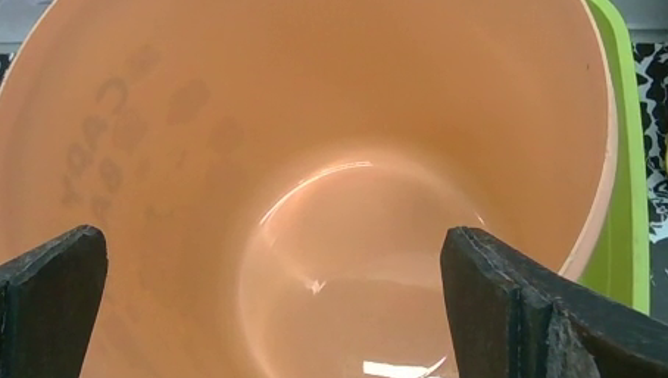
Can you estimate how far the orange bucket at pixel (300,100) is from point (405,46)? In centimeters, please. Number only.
8
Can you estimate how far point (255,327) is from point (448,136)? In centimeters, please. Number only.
18
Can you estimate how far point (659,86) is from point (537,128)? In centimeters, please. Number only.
23
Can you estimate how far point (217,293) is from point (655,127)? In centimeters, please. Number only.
33
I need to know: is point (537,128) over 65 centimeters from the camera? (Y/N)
N.
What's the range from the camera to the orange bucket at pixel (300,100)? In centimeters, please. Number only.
41
